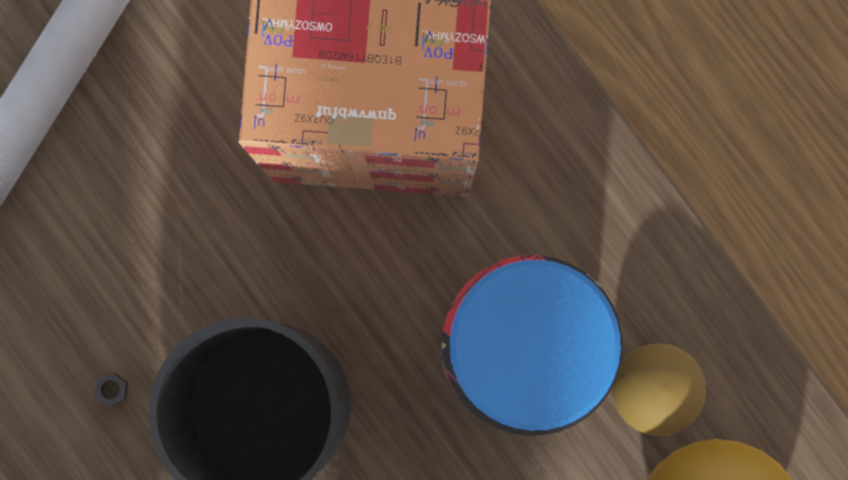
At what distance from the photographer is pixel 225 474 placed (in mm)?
818

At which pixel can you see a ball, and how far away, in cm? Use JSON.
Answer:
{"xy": [659, 389], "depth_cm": 80.1}

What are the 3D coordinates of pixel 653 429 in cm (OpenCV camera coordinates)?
(9.7, 8.1, 80.9)

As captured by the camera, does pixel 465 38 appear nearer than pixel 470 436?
Yes

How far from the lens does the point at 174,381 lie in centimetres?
76.4

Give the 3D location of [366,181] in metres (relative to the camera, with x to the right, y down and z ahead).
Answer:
(-0.024, -0.025, 0.808)

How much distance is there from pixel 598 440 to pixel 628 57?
27.71 inches

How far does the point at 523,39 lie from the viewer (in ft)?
2.79

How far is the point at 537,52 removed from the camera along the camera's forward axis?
85.0 centimetres

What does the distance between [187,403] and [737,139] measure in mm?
771

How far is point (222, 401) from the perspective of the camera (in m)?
0.84

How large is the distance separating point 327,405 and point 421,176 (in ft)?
0.42

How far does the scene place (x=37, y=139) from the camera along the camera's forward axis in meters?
0.83

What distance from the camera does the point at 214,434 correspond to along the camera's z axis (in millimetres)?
835

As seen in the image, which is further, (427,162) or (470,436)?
(470,436)

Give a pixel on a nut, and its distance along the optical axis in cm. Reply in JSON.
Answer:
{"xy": [101, 394], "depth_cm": 83.4}

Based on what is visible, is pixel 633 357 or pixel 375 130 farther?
pixel 633 357

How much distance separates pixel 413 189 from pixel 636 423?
0.14m

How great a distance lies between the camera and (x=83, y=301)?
0.84 meters
